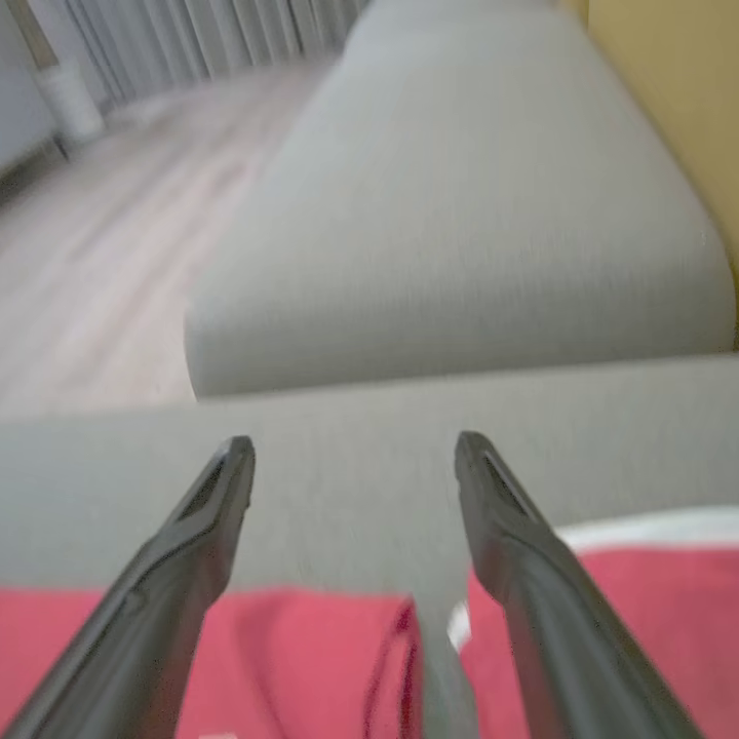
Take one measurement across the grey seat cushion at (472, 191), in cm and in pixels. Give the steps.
Physical span ≈ 51.1 cm
Edges: (239, 212), (681, 174)
Span in pixels = √((681 - 239)² + (212 - 174)²) = 444 px
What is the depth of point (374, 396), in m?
0.365
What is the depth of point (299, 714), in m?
0.206
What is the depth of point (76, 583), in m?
0.285
